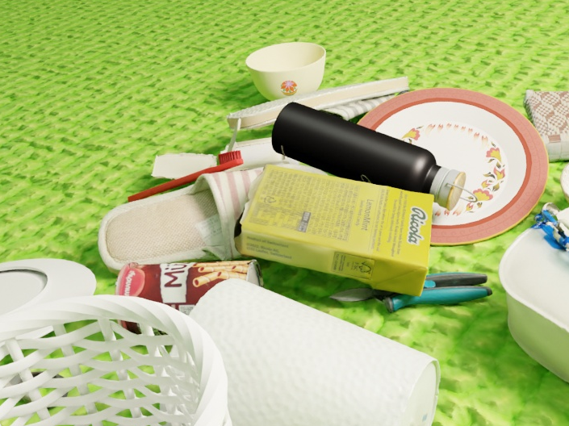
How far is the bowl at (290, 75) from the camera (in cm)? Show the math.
Edges: (245, 63), (325, 63)
True size across the line of sight ~ 11.9 cm
Size in the image = 325 - 245 = 80 px
Focal length ~ 740 px
Depth = focal length * true size / size in the image = 740 * 11.9 / 80 = 110.1 cm
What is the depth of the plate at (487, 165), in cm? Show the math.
Edges: (414, 90), (501, 234)
True size across the line of sight ~ 19.0 cm
Size in the image = sqrt((501 - 414)**2 + (234 - 90)**2) = 168 px
Depth = focal length * true size / size in the image = 740 * 19.0 / 168 = 83.7 cm
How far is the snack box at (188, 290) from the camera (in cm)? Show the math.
Edges: (116, 289), (262, 284)
True size across the line of sight ~ 13.4 cm
Size in the image = sqrt((262 - 116)**2 + (289 - 284)**2) = 146 px
Depth = focal length * true size / size in the image = 740 * 13.4 / 146 = 67.9 cm
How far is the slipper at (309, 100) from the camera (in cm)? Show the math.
Edges: (228, 123), (407, 78)
True size across the line of sight ~ 24.9 cm
Size in the image = sqrt((407 - 228)**2 + (123 - 78)**2) = 185 px
Depth = focal length * true size / size in the image = 740 * 24.9 / 185 = 99.6 cm
